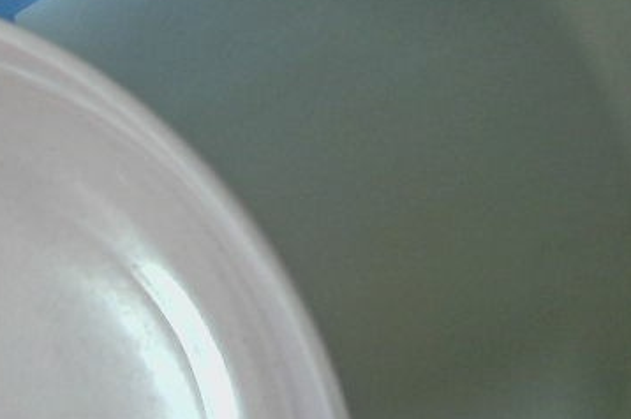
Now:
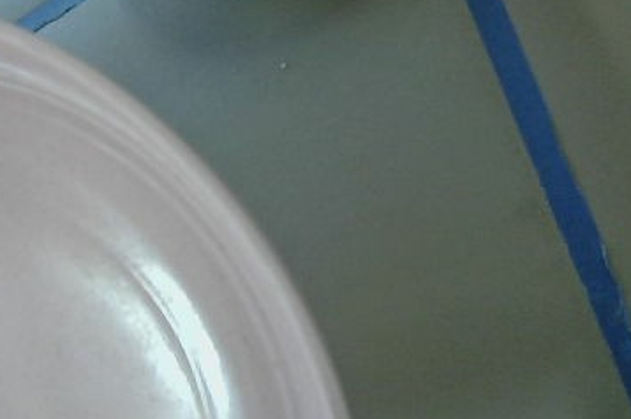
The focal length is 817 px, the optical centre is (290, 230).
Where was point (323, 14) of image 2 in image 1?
out of view
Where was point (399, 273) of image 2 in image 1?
[609, 235]
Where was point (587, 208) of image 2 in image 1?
out of view
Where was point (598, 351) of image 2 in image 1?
out of view
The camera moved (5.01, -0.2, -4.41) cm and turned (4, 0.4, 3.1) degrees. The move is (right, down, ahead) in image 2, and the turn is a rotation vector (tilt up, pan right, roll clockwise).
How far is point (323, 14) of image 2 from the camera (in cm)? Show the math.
In image 1: out of view, so can't triangulate
Estimated depth ≈ 27.6 cm
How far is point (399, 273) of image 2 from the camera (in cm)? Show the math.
In image 1: (609, 235)
Lens distortion: small
Corrected for the turn = (609, 235) rotated by (-4, -0.4, -3.1) degrees = (604, 275)
Disparity in x = 604 − 399 = 205 px
Pixels from centre = 604 − 290 = 314 px
Depth = (focal length × move right − pixels from centre × move ahead) / disparity = (817 × 5.01 − 314 × (-4.41)) / 205 = (4093.17 − (-1384.74)) / 205 = 5477.91 / 205 = 26.7 cm
